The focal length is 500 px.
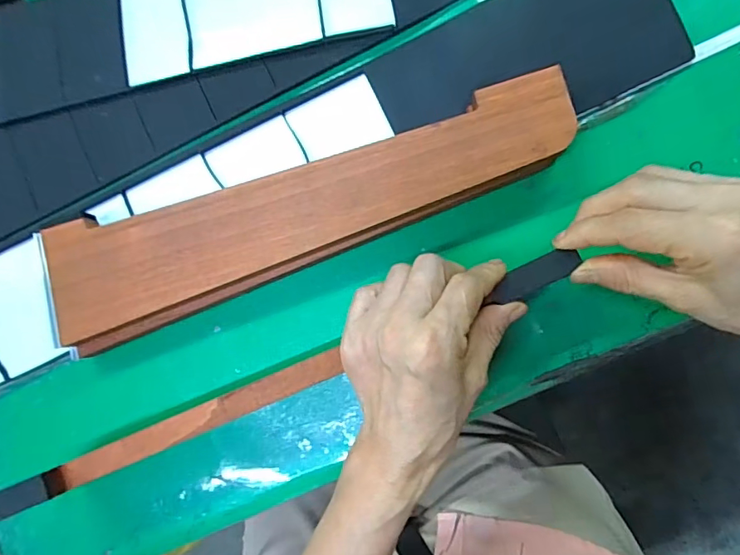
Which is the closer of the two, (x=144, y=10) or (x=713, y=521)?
(x=144, y=10)

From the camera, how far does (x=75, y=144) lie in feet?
1.201

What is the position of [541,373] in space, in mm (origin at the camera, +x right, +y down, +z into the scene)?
(109, 61, 315)

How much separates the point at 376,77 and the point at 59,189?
244 millimetres

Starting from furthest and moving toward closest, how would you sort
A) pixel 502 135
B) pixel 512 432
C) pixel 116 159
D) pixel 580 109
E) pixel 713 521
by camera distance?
pixel 713 521 → pixel 512 432 → pixel 116 159 → pixel 580 109 → pixel 502 135

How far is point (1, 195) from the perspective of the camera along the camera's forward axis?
372 mm

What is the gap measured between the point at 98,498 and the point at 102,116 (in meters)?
0.275

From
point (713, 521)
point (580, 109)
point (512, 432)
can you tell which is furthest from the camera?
point (713, 521)

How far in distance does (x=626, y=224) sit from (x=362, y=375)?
0.148 m

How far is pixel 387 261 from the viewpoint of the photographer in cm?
33.5

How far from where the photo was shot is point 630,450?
913 millimetres

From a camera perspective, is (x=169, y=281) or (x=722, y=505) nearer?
(x=169, y=281)

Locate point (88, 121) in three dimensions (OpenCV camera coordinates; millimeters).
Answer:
(-207, -115, 366)

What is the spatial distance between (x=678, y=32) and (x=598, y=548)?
350 millimetres

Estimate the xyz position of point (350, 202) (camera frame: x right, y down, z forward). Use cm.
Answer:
(-1.2, -4.6, 30.6)

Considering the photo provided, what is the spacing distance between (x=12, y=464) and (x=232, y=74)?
31.9cm

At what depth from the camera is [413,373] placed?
9.22 inches

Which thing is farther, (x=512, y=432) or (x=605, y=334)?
(x=512, y=432)

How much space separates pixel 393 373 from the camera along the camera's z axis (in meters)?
0.244

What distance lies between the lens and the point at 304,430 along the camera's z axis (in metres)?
0.334

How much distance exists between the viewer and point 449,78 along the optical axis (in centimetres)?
33.8

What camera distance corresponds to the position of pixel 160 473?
13.72 inches

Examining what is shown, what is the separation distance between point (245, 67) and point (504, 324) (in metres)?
0.252
